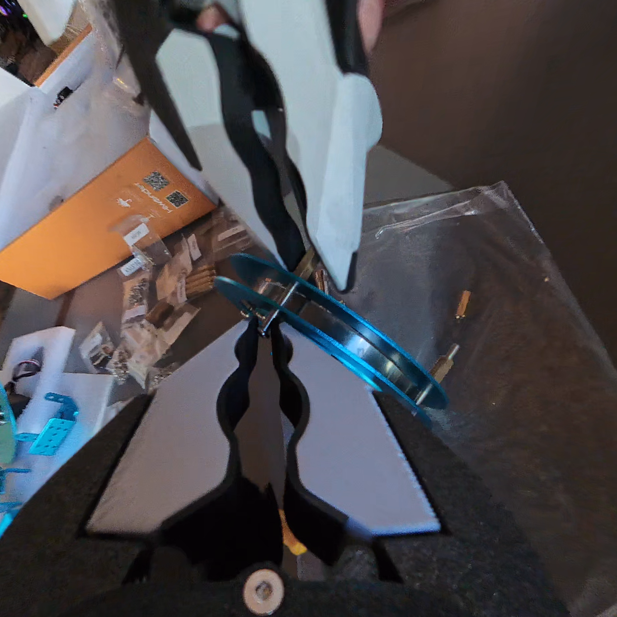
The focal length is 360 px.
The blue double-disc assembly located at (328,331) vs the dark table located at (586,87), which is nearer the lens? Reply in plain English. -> In this photo, of the blue double-disc assembly located at (328,331) and the dark table located at (586,87), the one closer to the camera is the blue double-disc assembly.
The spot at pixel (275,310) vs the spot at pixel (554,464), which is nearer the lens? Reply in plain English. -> In this photo, of the spot at pixel (275,310) and the spot at pixel (554,464), the one closer to the camera is the spot at pixel (275,310).
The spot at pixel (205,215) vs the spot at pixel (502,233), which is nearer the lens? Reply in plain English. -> In this photo, of the spot at pixel (205,215) and the spot at pixel (502,233), the one closer to the camera is the spot at pixel (502,233).
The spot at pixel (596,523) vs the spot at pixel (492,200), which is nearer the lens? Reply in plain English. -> In this photo, of the spot at pixel (596,523) and the spot at pixel (492,200), the one closer to the camera is the spot at pixel (596,523).
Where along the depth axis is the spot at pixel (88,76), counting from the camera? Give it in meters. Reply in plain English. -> The spot at pixel (88,76) lies at roughly 0.530 m from the camera.
